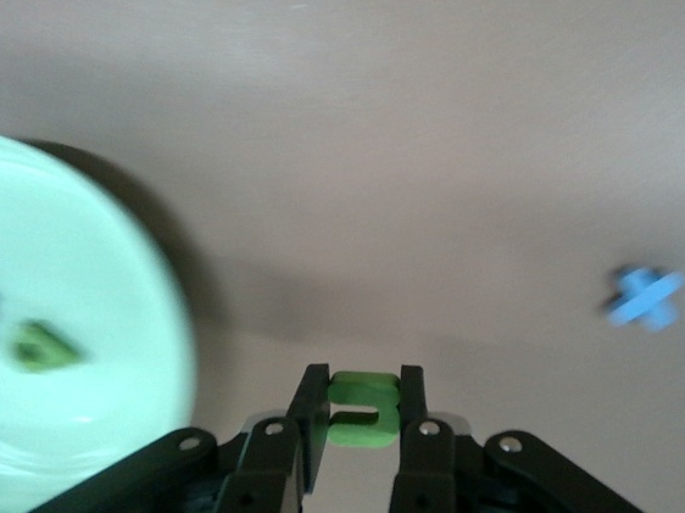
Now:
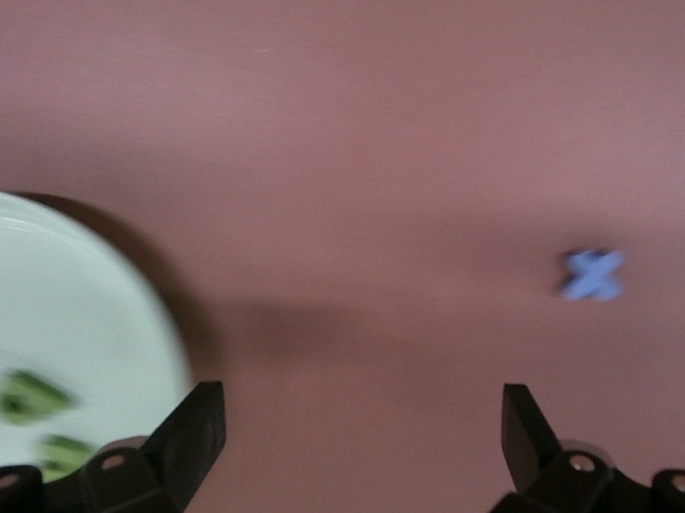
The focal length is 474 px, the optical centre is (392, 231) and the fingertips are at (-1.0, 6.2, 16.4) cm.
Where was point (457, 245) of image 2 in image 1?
[495, 243]
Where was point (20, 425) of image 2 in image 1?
[34, 373]
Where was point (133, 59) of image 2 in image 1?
[159, 6]
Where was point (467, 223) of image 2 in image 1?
[509, 221]
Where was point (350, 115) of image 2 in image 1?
[388, 85]
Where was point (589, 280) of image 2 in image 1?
[639, 302]
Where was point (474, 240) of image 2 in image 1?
[515, 241]
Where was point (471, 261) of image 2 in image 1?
[508, 263]
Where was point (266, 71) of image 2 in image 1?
[299, 29]
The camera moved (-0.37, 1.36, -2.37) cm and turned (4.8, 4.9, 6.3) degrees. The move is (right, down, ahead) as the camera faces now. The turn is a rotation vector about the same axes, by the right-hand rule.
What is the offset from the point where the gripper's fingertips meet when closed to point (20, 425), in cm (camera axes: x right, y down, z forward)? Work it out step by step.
In image 1: (34, 373)
Lens distortion: small
Without the rotation = (34, 373) rotated by (-4.8, -4.9, -6.3) degrees = (-26, 475)
Parallax in y = 475 - 425 = 50 px
Pixels from centre = 475 - 231 = 244 px
Depth = (focal length * move down - pixels from centre * move ahead) / parallax = (474 * 1.36 - 244 * (-2.37)) / 50 = (644.64 - (-578.28)) / 50 = 1222.92 / 50 = 24.5 cm
Right of the camera: about -19.5 cm
Down from the camera: about 10.1 cm
Offset = (right, down, depth) - fingertips = (-19.5, 10.1, 24.5) - (-1.0, 6.2, 16.4) = (-18.5, 3.9, 8.1) cm
Would closing now pinch that exact spot? no
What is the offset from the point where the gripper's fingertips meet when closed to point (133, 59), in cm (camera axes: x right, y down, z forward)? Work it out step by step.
In image 1: (159, 6)
Lens distortion: small
Without the rotation = (159, 6) rotated by (-4.8, -4.9, -6.3) degrees = (93, 72)
Parallax in x = 93 - 133 = -40 px
Pixels from centre = 93 - 392 = -299 px
Depth = (focal length * move right - pixels from centre * move ahead) / parallax = (474 * (-0.37) - (-299) * (-2.37)) / (-40) = (-175.38 - 708.63) / (-40) = -884.01 / (-40) = 22.1 cm
Right of the camera: about -12.2 cm
Down from the camera: about -8.2 cm
Offset = (right, down, depth) - fingertips = (-12.2, -8.2, 22.1) - (-1.0, 6.2, 16.4) = (-11.2, -14.4, 5.7) cm
Would closing now pinch that exact spot? no
